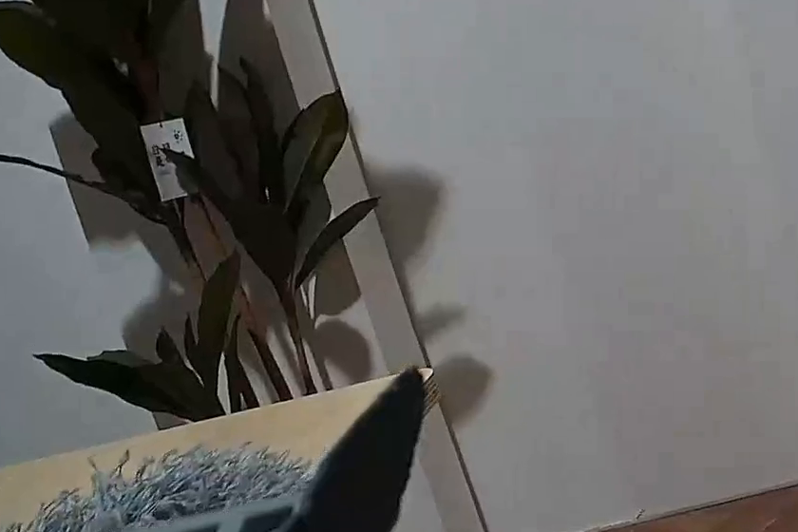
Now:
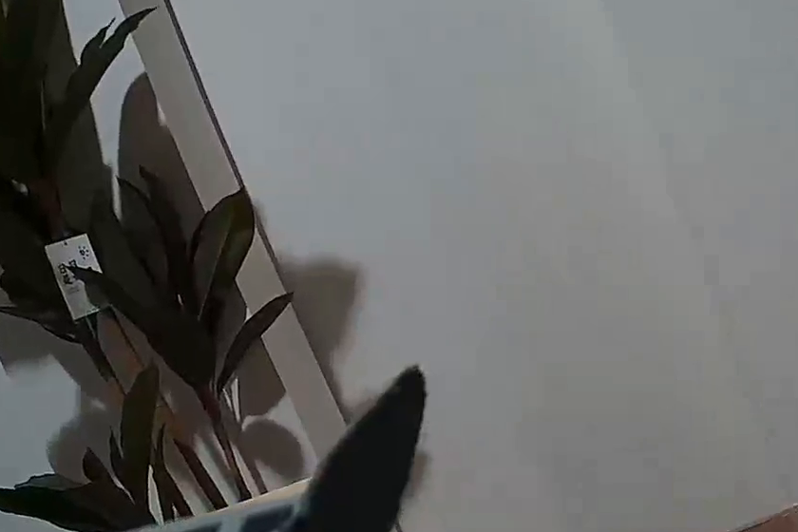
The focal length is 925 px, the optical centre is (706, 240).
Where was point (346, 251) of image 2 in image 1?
[432, 162]
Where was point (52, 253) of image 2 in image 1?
[147, 133]
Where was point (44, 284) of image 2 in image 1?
[135, 163]
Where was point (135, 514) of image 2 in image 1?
[202, 399]
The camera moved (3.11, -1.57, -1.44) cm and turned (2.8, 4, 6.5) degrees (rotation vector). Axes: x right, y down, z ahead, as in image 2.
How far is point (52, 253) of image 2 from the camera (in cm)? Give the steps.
Match in image 1: (147, 133)
Lens distortion: too large to triangulate
Estimated depth ≈ 137.5 cm
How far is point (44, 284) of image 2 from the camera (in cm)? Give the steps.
Match in image 1: (135, 163)
Lens distortion: too large to triangulate
Estimated depth ≈ 137.0 cm
